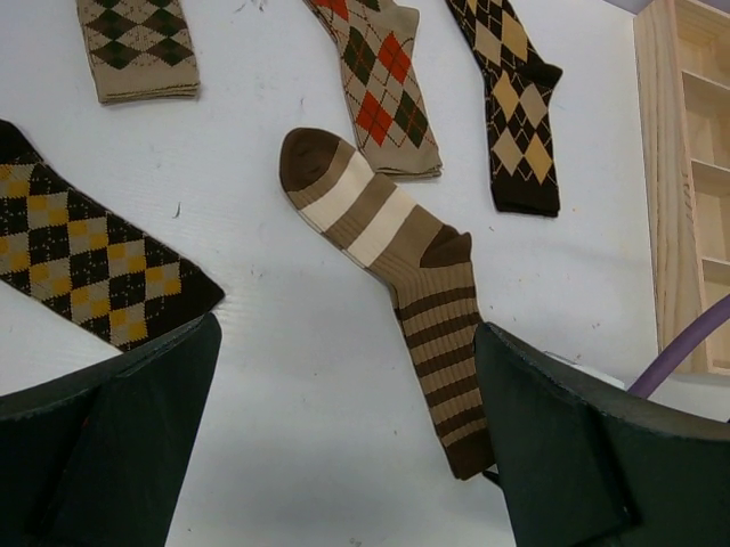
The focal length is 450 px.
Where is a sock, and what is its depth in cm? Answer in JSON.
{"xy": [72, 255], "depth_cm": 30.3}
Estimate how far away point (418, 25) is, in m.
0.436
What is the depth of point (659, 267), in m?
0.472
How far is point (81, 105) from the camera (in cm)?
33.3
